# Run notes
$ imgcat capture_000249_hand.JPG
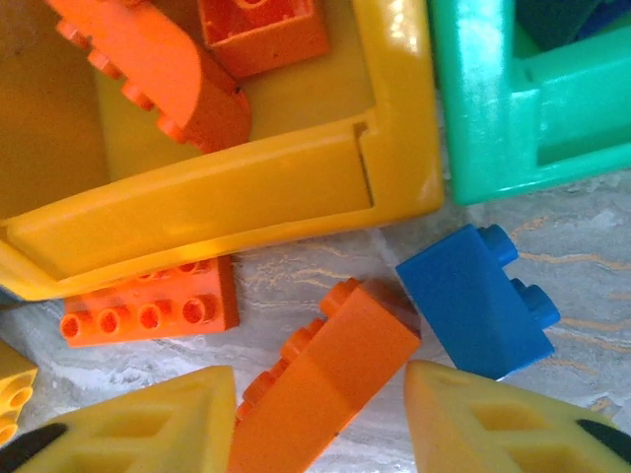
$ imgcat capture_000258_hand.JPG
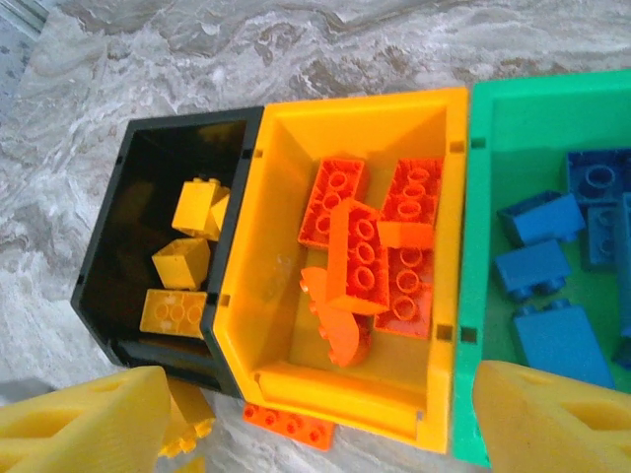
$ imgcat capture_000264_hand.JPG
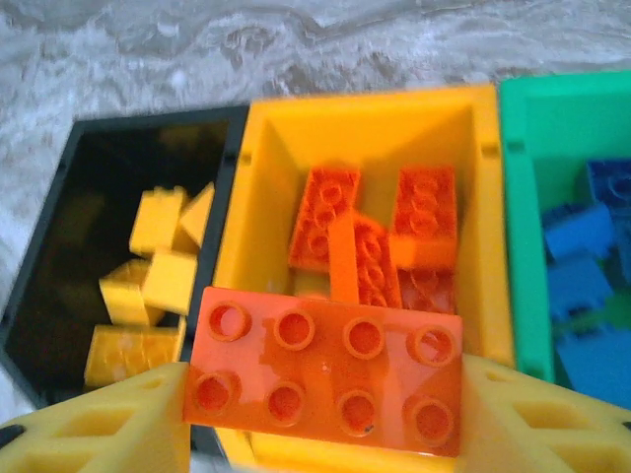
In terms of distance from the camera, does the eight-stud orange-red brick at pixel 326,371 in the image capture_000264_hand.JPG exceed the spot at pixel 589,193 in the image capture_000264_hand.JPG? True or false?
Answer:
false
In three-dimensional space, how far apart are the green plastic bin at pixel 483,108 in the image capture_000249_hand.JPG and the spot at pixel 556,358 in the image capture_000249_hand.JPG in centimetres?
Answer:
around 7.7 centimeters
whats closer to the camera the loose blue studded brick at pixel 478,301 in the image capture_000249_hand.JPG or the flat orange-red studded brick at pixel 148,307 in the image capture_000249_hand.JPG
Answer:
the loose blue studded brick
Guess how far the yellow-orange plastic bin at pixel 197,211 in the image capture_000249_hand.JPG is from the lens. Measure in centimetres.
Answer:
around 9.1 centimeters
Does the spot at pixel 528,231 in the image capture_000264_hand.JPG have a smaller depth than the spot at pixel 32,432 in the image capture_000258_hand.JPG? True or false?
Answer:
false
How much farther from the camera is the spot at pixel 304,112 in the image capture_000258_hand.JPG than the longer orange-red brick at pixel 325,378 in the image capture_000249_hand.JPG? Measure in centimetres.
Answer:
13.7 centimeters
